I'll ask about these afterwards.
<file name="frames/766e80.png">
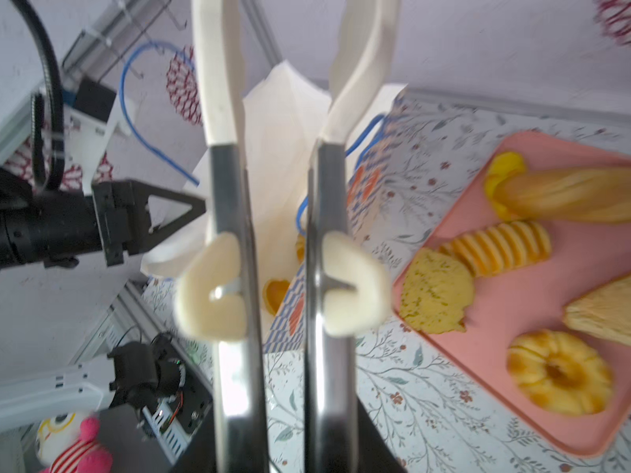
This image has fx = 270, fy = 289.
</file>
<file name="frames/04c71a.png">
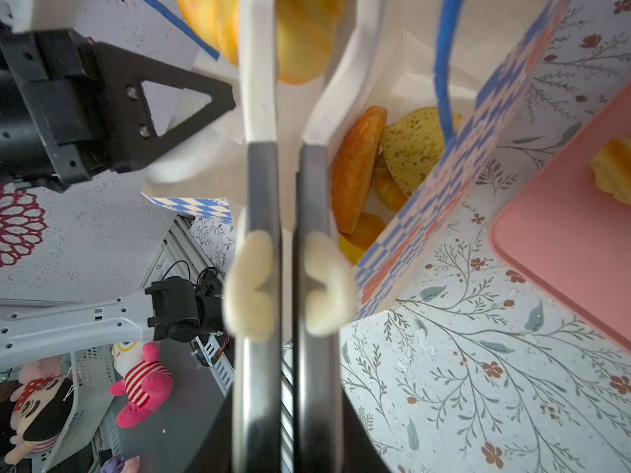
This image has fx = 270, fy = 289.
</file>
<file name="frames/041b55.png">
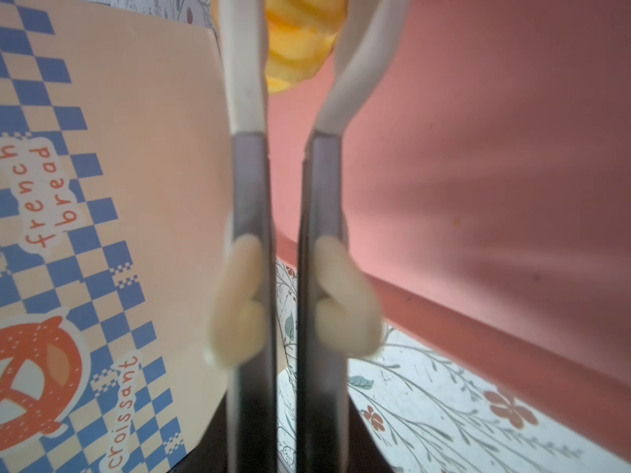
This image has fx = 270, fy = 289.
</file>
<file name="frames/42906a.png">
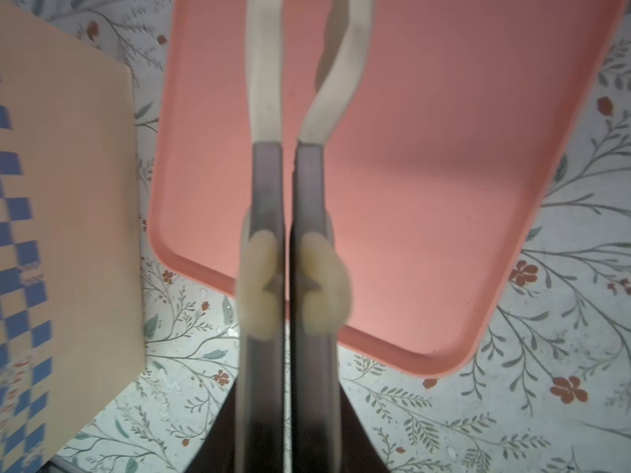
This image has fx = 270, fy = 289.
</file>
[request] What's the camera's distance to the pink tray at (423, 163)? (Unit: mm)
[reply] 181 mm
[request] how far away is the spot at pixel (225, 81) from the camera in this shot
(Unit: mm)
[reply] 196 mm
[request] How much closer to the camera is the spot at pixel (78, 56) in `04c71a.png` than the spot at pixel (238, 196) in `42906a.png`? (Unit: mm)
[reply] 94 mm
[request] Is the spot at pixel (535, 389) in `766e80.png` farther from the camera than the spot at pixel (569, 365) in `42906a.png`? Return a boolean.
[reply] True
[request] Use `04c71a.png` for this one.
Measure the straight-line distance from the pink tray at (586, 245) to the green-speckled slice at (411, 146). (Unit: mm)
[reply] 185 mm
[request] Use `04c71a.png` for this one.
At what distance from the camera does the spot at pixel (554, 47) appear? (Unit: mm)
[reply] 336 mm
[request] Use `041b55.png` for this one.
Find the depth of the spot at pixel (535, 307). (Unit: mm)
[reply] 88 mm
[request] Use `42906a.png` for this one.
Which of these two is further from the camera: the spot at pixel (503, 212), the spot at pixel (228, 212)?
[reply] The spot at pixel (228, 212)
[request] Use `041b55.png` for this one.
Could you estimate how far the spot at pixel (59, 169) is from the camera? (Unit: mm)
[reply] 121 mm
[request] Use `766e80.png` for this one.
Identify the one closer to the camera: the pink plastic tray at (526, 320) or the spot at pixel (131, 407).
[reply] The pink plastic tray at (526, 320)
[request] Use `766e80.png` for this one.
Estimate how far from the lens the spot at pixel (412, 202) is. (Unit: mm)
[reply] 517 mm
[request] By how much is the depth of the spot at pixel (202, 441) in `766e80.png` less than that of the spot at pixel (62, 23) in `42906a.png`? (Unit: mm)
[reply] 164 mm
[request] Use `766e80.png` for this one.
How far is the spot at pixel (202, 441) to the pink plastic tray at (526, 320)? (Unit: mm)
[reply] 460 mm
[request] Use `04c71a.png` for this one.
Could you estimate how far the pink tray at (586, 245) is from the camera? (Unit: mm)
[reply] 283 mm
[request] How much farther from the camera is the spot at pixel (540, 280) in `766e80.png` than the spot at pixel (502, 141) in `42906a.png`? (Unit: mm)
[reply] 237 mm
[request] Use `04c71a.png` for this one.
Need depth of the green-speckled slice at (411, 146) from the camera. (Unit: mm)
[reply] 294 mm
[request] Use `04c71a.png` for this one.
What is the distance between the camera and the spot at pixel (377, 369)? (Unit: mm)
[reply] 353 mm
